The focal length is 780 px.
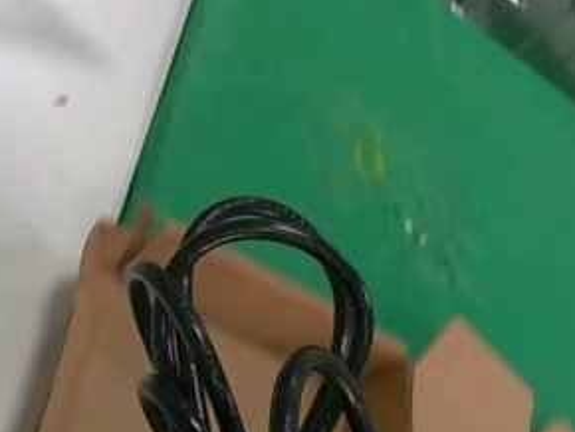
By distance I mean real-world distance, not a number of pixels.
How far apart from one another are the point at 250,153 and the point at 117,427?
23.0cm

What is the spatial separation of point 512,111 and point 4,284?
601mm

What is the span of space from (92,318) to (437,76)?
48.8cm

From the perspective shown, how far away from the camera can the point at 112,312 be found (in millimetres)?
405

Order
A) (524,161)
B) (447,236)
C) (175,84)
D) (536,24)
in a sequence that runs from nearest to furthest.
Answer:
1. (175,84)
2. (447,236)
3. (524,161)
4. (536,24)

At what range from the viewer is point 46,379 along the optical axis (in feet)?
1.22

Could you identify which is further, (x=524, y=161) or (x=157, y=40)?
(x=524, y=161)

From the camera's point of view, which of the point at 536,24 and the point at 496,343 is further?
the point at 536,24

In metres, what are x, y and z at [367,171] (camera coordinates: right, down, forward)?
(0.062, -0.034, 0.622)

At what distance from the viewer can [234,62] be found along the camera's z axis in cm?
58.0

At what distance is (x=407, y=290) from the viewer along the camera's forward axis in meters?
0.58

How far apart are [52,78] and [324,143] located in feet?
0.71

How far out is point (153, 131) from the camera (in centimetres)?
50.2

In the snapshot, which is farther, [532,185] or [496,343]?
[532,185]

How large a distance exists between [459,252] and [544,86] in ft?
1.17

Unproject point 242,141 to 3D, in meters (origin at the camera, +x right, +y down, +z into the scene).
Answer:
(-0.031, -0.051, 0.544)

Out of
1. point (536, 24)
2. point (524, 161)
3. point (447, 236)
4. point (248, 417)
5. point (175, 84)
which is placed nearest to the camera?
point (248, 417)

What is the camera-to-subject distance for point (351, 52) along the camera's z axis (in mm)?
691

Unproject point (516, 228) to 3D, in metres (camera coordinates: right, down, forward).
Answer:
(0.209, 0.013, 0.726)

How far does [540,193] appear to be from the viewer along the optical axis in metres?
0.79

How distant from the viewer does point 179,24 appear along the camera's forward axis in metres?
0.57

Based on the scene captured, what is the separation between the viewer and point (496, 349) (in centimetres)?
61.8

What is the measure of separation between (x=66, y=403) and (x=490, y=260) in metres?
0.43
